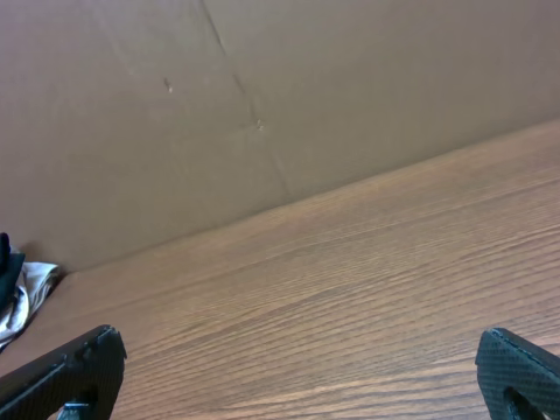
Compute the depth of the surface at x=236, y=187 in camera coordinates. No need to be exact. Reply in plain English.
It's about 66 cm away.
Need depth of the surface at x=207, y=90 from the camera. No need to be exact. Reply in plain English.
About 58 cm.
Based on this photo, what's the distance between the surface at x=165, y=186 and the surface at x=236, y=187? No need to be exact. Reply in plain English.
Just about 12 cm.
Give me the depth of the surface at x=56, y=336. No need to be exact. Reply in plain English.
57 cm from the camera.
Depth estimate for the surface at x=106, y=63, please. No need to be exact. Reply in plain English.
57 cm or so.
